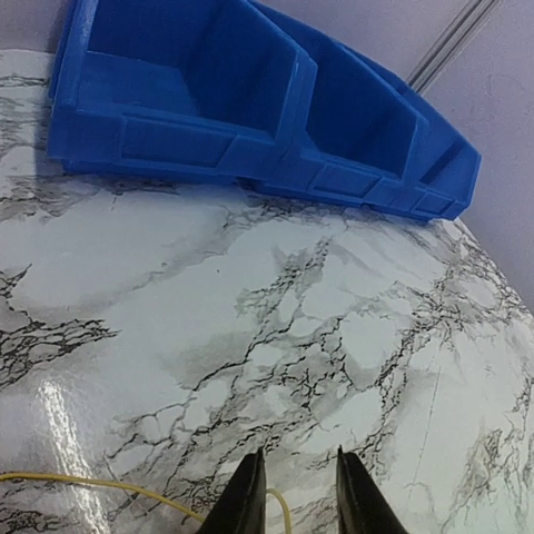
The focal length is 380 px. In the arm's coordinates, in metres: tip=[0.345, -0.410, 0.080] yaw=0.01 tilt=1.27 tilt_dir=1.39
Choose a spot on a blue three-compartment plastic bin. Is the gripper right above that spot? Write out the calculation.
Blue three-compartment plastic bin: pixel (217, 91)
Spot straight below the gripper: (211, 502)
Error right in the picture ~ -0.063 m
Error up in the picture ~ 0.299 m
Picture right, in the arm's axes = (cos(yaw), sin(yaw)) = (cos(0.01), sin(0.01)) = (1.000, 0.010)
Picture up, in the arm's axes = (-sin(yaw), cos(yaw)) = (-0.010, 1.000)
Move = error right * picture right + error up * picture up = -0.063 * (1.000, 0.010) + 0.299 * (-0.010, 1.000) = (-0.066, 0.298) m
Goal = tip + move = (0.345, -0.410) + (-0.066, 0.298) = (0.279, -0.112) m
Distance to move = sqrt((-0.066)**2 + 0.298**2) = 0.305 m
Lined up (within 0.02 m)? 0.305 >= 0.02, so no
